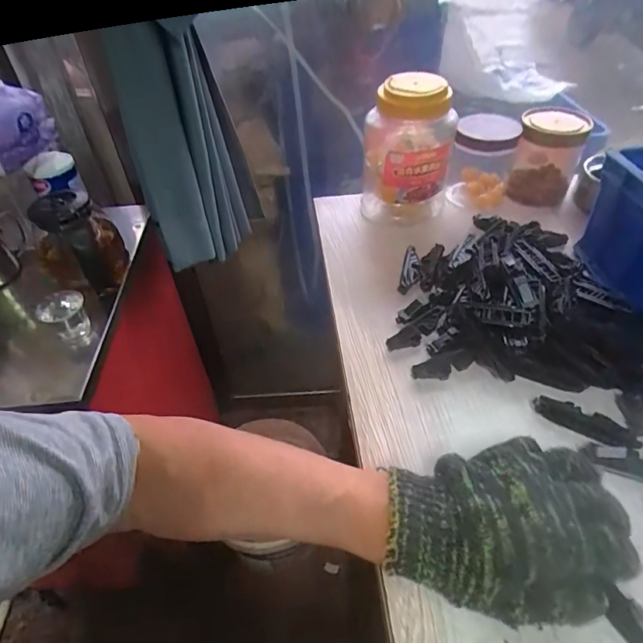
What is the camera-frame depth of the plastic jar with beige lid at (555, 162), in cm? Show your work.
Edges: (560, 107), (537, 207)
Real size across the view ≈ 13.9 cm
Size in pixels = sqrt((560 - 537)^2 + (207 - 107)^2) = 103 px
Focal length ≈ 460 px
Distance from the camera = focal length * real size / size in pixels = 460 * 13.9 / 103 = 62.1 cm
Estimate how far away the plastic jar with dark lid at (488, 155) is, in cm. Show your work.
Edges: (492, 113), (473, 210)
Real size across the view ≈ 13.2 cm
Size in pixels = sqrt((492 - 473)^2 + (210 - 113)^2) = 99 px
Distance from the camera = focal length * real size / size in pixels = 460 * 13.2 / 99 = 61.3 cm
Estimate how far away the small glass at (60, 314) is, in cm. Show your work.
Edges: (72, 289), (73, 346)
Real size across the view ≈ 7.1 cm
Size in pixels = sqrt((73 - 72)^2 + (346 - 289)^2) = 57 px
Distance from the camera = focal length * real size / size in pixels = 460 * 7.1 / 57 = 57.3 cm
